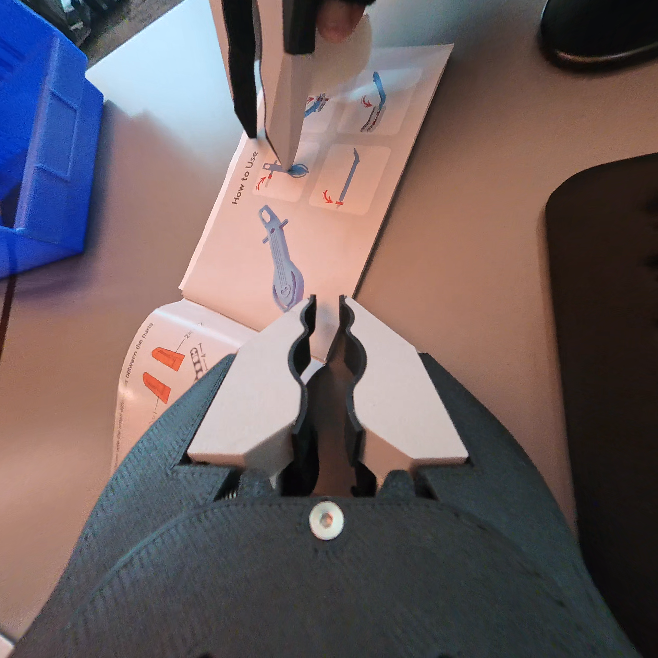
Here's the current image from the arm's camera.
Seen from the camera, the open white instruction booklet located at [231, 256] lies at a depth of 19.5 cm.
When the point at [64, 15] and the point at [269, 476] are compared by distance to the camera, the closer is the point at [269, 476].
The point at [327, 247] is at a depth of 16.7 cm.
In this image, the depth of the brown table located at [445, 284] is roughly 13.9 cm.
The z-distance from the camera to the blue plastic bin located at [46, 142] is 24.1 cm.
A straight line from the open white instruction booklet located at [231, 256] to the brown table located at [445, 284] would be 14.2 cm long.
